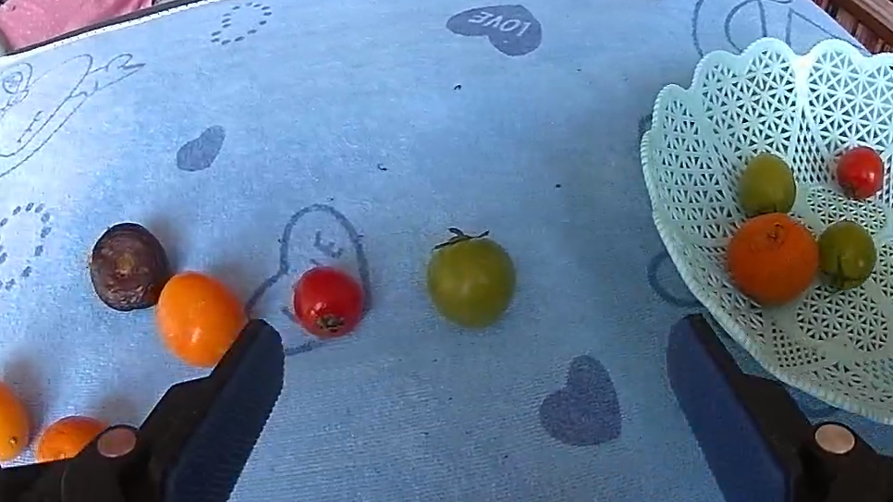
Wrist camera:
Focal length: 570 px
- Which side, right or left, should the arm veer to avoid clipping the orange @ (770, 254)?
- Left.
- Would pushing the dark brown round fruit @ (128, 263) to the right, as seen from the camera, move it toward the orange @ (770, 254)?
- Yes.
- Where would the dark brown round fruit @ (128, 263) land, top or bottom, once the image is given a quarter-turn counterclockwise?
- Bottom.
